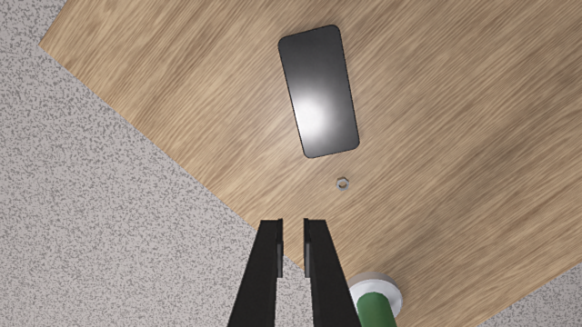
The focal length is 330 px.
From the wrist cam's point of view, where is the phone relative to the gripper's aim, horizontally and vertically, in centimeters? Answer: right 3.3 centimetres, then up 1.3 centimetres
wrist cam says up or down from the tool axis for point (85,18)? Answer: up
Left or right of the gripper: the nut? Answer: right
